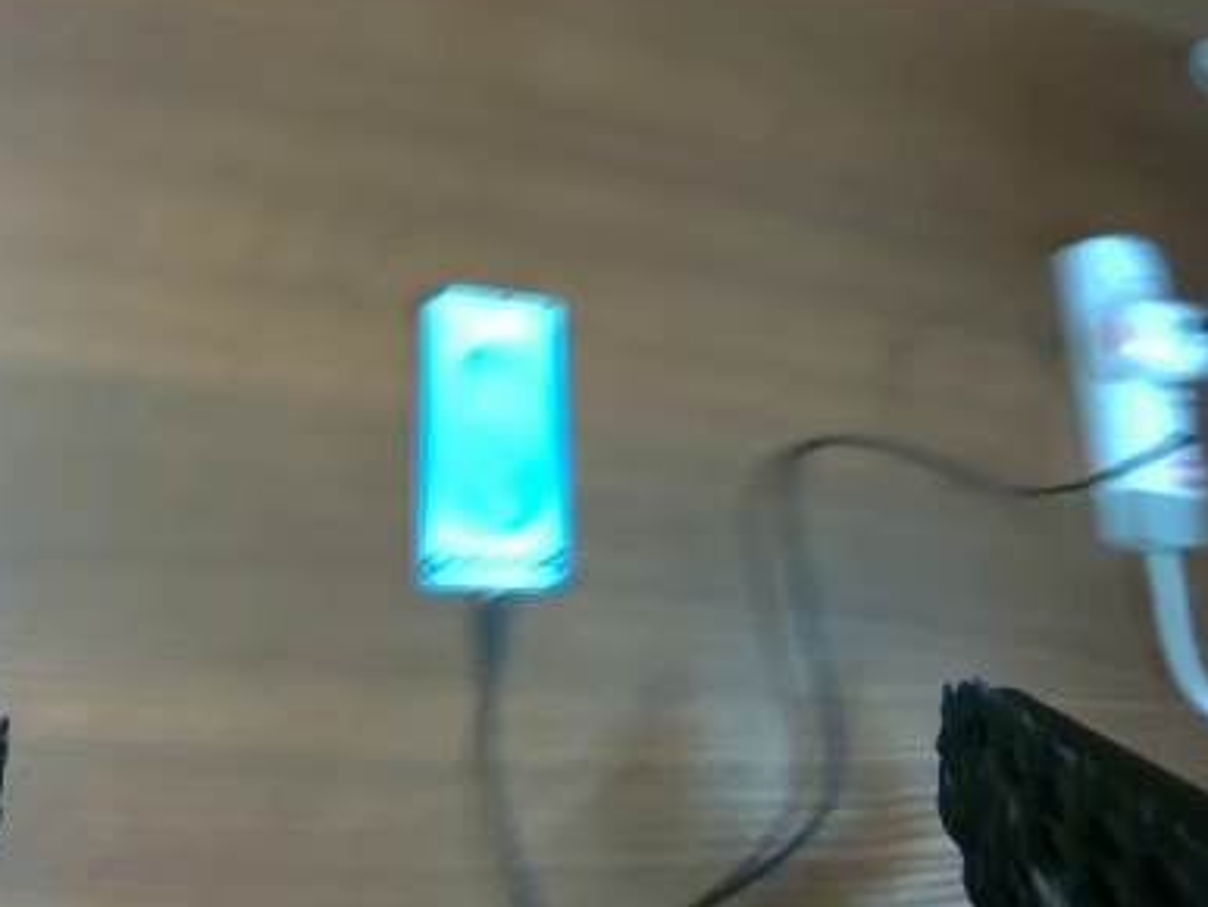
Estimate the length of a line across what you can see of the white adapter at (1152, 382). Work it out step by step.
Real span ≈ 20.8 cm
Endpoints: (1128, 235), (1180, 549)
Span in the image = √((1180 - 1128)² + (549 - 235)²) = 318 px
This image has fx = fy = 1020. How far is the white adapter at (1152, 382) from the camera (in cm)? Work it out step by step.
Distance = focal length · real span / span in the image = 1020 · 20.8 / 318 = 66.7 cm
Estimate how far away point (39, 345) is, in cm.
43.7
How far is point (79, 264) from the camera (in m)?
0.45
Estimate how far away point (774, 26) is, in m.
0.65
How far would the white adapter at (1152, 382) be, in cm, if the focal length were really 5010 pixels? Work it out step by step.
Distance = focal length · real span / span in the image = 5010 · 20.8 / 318 = 327.7 cm
